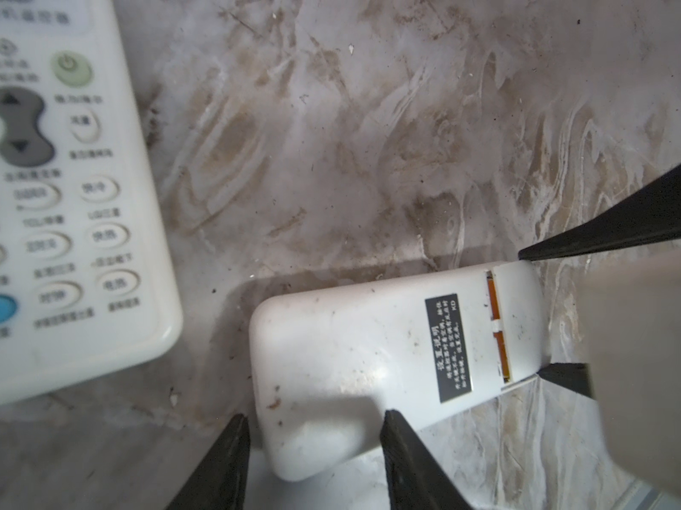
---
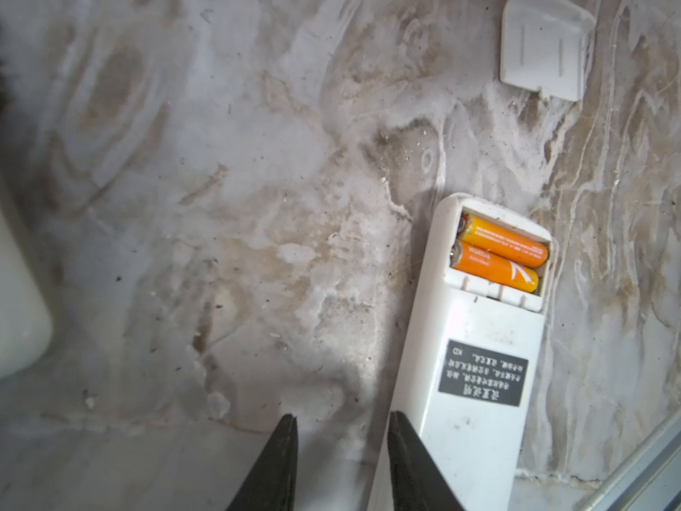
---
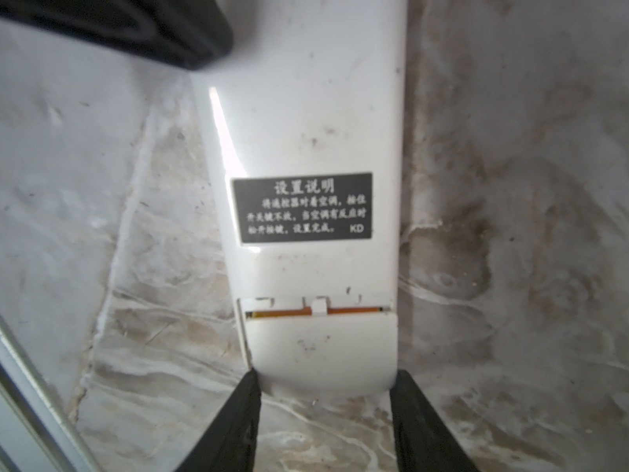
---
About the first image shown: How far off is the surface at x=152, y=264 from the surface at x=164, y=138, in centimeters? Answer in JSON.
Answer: {"estimate_cm": 4.9}
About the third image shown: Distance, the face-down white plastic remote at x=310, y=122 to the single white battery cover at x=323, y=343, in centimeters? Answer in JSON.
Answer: {"estimate_cm": 6.2}
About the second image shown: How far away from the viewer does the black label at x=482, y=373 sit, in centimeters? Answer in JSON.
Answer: {"estimate_cm": 10.2}
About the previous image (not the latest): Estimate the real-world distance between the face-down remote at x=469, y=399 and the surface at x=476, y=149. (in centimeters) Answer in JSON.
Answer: {"estimate_cm": 9.6}
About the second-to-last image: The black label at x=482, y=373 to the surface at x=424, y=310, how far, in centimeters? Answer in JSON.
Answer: {"estimate_cm": 3.1}
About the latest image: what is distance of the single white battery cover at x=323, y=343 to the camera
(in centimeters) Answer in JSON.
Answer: {"estimate_cm": 8.5}
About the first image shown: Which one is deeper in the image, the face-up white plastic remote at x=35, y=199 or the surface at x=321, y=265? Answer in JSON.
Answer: {"estimate": "surface at x=321, y=265"}
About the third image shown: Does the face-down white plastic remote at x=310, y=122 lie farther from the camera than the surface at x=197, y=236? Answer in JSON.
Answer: {"estimate": false}
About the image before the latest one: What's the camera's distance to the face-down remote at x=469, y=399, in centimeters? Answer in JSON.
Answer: {"estimate_cm": 10.0}
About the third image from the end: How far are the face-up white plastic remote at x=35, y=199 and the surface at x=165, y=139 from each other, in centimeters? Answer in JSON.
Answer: {"estimate_cm": 4.5}
